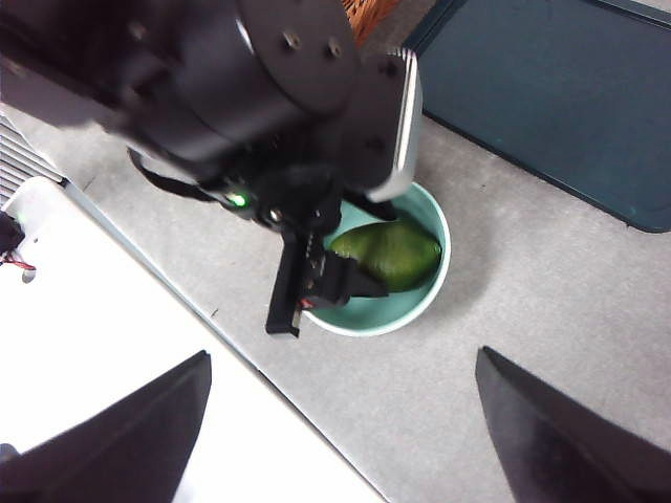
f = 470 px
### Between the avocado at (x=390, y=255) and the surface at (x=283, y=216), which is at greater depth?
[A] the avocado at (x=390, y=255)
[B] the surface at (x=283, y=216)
A

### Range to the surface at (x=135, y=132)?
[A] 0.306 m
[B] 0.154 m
B

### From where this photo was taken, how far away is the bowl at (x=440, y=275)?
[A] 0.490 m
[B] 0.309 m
B

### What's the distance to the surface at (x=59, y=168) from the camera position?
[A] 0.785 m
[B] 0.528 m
B

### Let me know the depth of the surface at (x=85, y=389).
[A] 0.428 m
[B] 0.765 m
A

